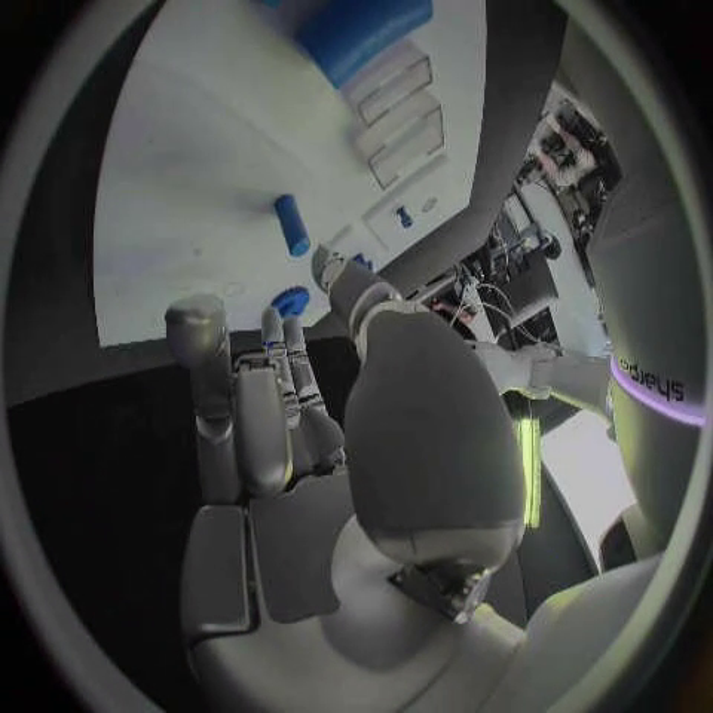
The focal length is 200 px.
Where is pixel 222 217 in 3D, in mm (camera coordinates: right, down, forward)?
(-96, -81, 117)

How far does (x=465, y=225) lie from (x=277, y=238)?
39.8cm

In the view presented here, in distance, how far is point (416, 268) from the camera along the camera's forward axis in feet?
1.55

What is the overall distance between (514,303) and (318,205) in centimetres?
155.3

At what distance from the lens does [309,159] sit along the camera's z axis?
0.390 feet

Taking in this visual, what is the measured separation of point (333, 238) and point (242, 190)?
0.12 metres

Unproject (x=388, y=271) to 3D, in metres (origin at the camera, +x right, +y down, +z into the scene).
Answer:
(0.076, -0.140, 0.402)

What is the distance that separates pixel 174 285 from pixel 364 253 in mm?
237

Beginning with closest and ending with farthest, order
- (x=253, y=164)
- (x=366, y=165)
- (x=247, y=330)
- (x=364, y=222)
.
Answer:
(x=253, y=164) → (x=366, y=165) → (x=364, y=222) → (x=247, y=330)

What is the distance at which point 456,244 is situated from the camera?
1.475ft

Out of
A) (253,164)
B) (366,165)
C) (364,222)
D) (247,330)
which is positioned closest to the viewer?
(253,164)

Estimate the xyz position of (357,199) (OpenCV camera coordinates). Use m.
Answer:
(0.005, -0.126, 0.181)

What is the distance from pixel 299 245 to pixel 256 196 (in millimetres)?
49

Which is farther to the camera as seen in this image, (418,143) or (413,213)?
(413,213)

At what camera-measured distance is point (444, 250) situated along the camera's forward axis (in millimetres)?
448

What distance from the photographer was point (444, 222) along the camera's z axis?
1.005ft

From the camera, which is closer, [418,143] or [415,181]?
[418,143]

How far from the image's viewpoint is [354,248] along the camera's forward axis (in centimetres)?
25.4

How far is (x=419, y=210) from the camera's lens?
0.23 m

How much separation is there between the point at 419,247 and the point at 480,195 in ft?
0.47

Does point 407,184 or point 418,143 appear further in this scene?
point 407,184

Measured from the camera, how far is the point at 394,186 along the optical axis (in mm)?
184

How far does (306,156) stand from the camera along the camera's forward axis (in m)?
0.12
